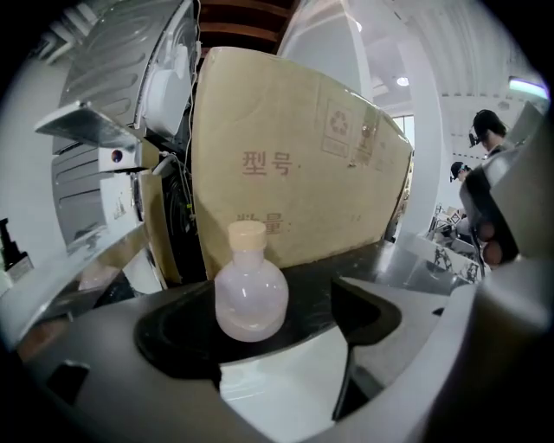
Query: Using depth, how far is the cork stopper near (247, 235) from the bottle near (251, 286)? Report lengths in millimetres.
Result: 35mm
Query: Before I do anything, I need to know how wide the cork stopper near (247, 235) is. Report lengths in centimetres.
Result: 2.8cm
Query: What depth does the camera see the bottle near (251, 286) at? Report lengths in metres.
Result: 0.078m
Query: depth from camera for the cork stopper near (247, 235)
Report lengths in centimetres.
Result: 9.3cm
